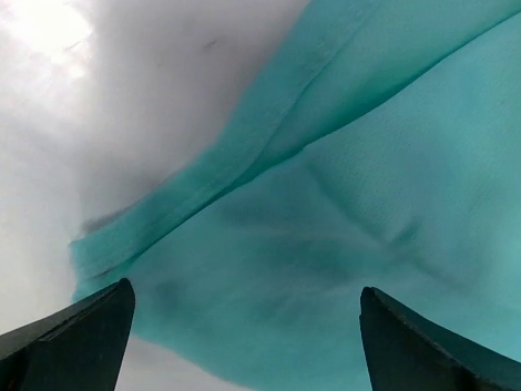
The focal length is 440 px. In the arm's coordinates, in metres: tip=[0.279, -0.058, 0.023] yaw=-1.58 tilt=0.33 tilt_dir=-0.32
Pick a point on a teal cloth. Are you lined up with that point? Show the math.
Teal cloth: pixel (420, 151)
Going straight down, the gripper lands at: (242, 266)
Offset right in the image ≈ 0.059 m
Offset up in the image ≈ 0.046 m
Image right, in the arm's axes = (cos(yaw), sin(yaw)) = (cos(-1.58), sin(-1.58)) = (-0.009, -1.000)
Image up, in the arm's axes = (-sin(yaw), cos(yaw)) = (1.000, -0.009)
Move = offset right · image right + offset up · image up = 0.059 · (-0.009, -1.000) + 0.046 · (1.000, -0.009) = (0.045, -0.059) m
Goal = tip + move = (0.279, -0.058) + (0.045, -0.059) = (0.324, -0.117) m
Length of the move = √(0.045² + (-0.059)²) = 0.074 m
Lined up (within 0.02 m)? 0.074 ≥ 0.02, so no
